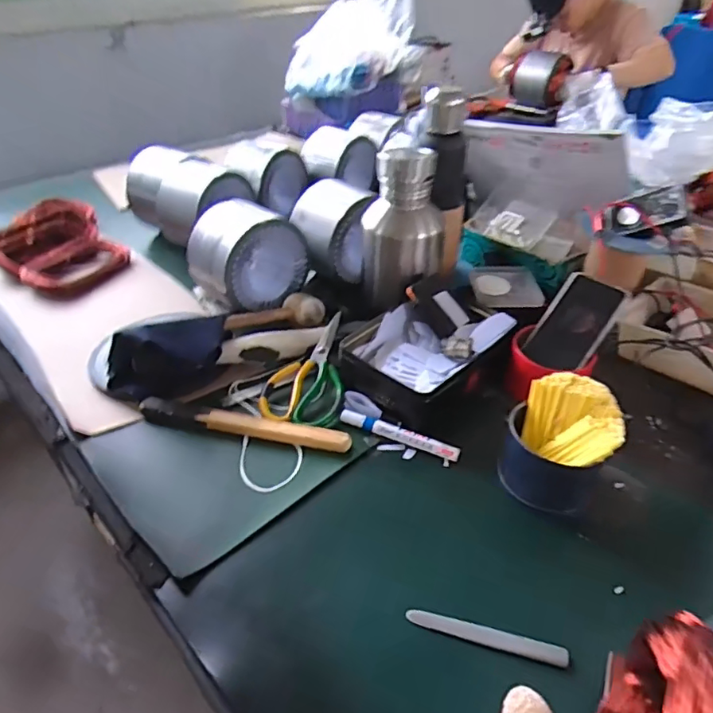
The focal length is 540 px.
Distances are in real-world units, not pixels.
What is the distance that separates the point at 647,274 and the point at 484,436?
0.415 m

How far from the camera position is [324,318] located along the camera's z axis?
2.586ft

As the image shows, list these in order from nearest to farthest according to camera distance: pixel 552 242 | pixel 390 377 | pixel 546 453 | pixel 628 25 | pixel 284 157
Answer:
pixel 546 453 → pixel 390 377 → pixel 552 242 → pixel 284 157 → pixel 628 25

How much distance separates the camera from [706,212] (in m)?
1.171

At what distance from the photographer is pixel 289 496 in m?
0.570

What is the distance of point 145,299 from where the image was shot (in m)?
0.909

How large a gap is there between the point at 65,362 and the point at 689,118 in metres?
1.442

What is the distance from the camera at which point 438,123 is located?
0.786 meters

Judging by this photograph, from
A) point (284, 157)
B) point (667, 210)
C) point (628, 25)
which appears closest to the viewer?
point (667, 210)

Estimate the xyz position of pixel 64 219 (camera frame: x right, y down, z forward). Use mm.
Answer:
(-555, -261, 1030)

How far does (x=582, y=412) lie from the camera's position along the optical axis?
54.8cm

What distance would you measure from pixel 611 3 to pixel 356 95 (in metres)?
0.987

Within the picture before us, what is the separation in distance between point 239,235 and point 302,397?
0.857ft

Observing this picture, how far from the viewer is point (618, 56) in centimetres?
175.1

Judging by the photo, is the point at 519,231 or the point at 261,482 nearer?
the point at 261,482

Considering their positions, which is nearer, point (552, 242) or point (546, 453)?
point (546, 453)

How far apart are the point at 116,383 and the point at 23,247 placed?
0.475 metres

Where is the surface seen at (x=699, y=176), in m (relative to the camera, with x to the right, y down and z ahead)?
(0.775, -0.408, 1.224)

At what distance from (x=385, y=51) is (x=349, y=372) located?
3.955ft

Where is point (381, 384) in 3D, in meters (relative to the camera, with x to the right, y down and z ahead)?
(0.031, 0.035, 0.665)

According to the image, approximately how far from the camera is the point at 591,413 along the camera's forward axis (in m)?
0.542

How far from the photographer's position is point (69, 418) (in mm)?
632

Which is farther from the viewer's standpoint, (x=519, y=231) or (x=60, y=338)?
(x=519, y=231)
